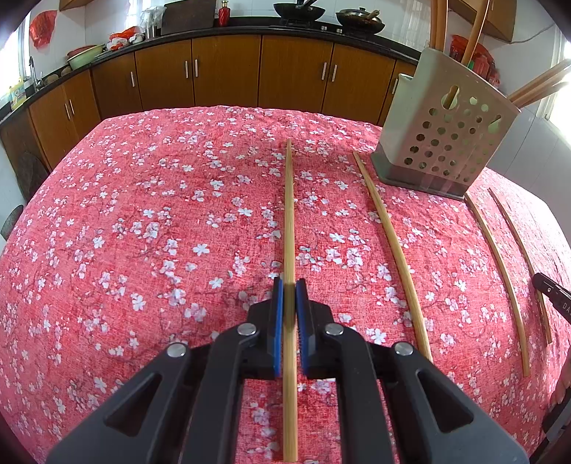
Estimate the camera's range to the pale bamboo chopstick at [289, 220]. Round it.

16 cm

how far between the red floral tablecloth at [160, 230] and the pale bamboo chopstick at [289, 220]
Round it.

10 cm

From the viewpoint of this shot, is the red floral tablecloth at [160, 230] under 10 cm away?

No

